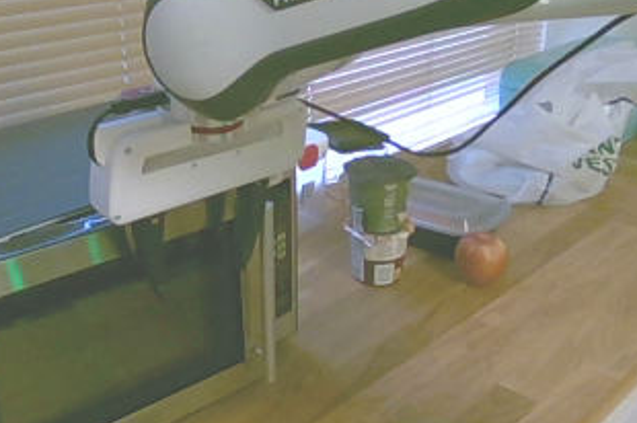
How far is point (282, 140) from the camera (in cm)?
72.0
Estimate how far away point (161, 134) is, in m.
0.63
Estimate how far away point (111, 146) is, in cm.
61.2
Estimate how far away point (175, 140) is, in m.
0.64
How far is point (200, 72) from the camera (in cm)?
48.1
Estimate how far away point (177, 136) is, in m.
0.64
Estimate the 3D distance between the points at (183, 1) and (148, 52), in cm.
4.4
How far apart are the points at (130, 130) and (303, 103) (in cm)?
16.4
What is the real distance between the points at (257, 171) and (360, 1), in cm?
30.7
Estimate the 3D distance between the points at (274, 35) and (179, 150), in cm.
21.7
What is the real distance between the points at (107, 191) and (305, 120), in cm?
19.1
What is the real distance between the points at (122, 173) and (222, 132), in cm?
8.7
